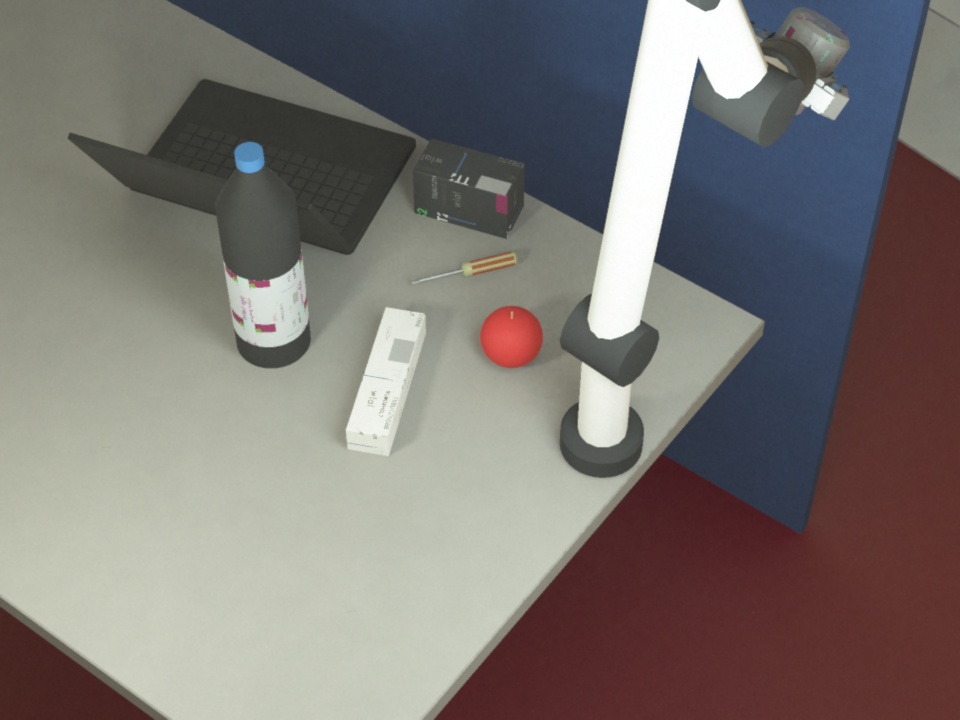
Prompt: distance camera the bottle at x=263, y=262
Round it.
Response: Its depth is about 210 centimeters.

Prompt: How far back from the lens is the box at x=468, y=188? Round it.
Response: The camera is 232 centimeters from the box at x=468, y=188.

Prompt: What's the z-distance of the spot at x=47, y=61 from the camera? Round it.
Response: Roughly 257 centimeters from the viewpoint.

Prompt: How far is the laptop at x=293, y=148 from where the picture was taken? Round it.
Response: About 245 centimeters from the camera.

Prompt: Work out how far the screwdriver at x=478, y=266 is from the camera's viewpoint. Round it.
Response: 232 centimeters or so.

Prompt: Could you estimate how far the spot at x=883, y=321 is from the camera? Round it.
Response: It's 327 centimeters away.

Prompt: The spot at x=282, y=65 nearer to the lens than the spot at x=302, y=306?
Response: No.

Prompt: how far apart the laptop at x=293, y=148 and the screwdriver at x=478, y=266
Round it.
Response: Straight line: 31 centimeters.

